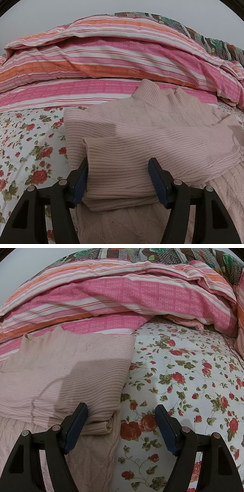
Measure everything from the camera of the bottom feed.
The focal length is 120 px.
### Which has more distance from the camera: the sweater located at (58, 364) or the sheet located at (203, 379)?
the sweater

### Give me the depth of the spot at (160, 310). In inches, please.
9.2 inches

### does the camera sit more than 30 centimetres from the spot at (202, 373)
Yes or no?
no

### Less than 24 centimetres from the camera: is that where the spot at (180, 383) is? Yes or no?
yes

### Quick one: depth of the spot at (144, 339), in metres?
0.228 metres

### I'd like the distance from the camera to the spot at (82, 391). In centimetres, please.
12.1 centimetres

